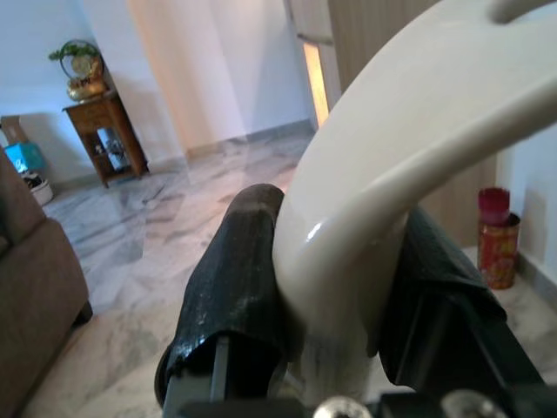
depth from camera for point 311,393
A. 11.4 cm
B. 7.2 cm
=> B
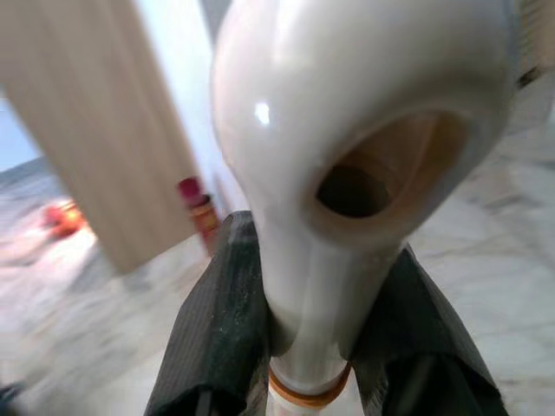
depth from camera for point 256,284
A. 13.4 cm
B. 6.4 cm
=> B
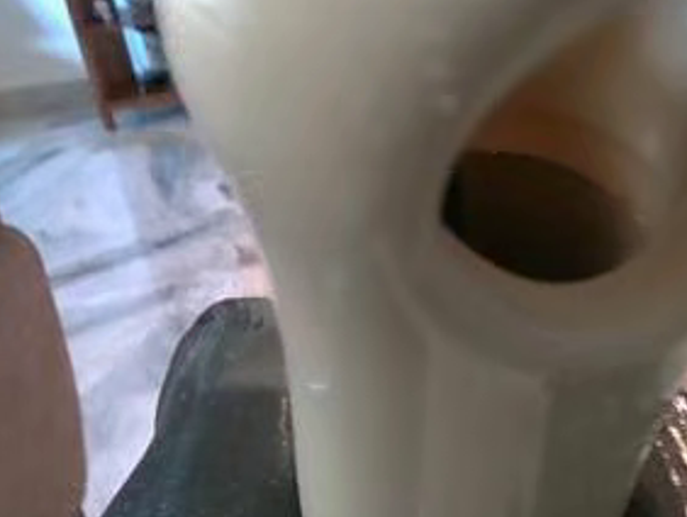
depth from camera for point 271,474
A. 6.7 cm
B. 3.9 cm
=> A
